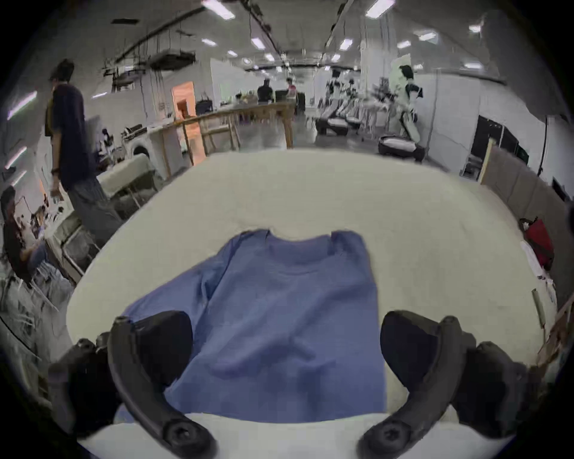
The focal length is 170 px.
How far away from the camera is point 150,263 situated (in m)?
0.337

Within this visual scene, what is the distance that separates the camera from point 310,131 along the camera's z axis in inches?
141.12

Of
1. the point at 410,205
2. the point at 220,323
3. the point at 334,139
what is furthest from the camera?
the point at 334,139

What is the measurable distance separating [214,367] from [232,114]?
1895 millimetres

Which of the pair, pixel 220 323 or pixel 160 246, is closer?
pixel 220 323

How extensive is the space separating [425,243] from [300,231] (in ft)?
1.055

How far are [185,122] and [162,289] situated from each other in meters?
1.909

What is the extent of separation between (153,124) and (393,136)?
3.284 m

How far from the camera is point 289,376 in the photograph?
0.171 m

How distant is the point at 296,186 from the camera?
56.0 cm

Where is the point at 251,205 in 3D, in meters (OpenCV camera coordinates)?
(-0.106, -0.074, 0.491)

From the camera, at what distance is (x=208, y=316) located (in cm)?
23.6

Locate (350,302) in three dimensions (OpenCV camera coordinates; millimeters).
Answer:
(103, 117, 247)

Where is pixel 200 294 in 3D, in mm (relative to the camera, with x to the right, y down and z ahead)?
(-157, 116, 268)

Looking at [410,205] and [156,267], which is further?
[410,205]

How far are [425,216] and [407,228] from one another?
121 mm

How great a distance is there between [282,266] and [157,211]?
55.0cm

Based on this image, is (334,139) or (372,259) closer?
(372,259)

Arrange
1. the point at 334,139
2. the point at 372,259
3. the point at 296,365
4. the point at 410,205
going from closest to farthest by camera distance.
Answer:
the point at 296,365, the point at 372,259, the point at 410,205, the point at 334,139

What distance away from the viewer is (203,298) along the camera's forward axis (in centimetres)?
25.8

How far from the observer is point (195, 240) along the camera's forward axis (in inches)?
15.40

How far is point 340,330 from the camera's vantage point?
216mm

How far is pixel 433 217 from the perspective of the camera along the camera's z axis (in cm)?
40.7
